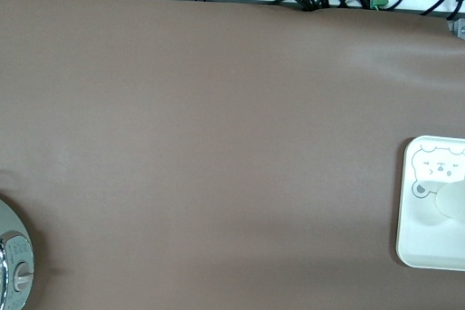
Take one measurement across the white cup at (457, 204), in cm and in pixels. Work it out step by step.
Actual size ≈ 5.8 cm
Edges: (457, 182), (457, 219)
Size in pixels = 219 - 182 = 37 px
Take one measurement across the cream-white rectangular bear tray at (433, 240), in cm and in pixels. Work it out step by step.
Actual size ≈ 22.0 cm
Edges: (436, 267), (445, 138)
Size in pixels = √((445 - 436)² + (267 - 138)²) = 129 px
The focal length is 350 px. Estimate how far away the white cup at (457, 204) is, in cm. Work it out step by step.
Depth = focal length · actual size / size in pixels = 350 · 5.8 / 37 = 54.9 cm
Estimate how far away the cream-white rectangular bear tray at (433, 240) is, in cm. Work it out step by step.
Depth = focal length · actual size / size in pixels = 350 · 22.0 / 129 = 59.7 cm
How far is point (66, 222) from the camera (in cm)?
57.3
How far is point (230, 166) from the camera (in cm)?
58.1
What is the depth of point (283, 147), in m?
0.584
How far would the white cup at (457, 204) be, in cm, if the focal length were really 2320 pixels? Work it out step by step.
Depth = focal length · actual size / size in pixels = 2320 · 5.8 / 37 = 363.7 cm
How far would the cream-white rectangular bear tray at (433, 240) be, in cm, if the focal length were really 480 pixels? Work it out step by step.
Depth = focal length · actual size / size in pixels = 480 · 22.0 / 129 = 81.9 cm
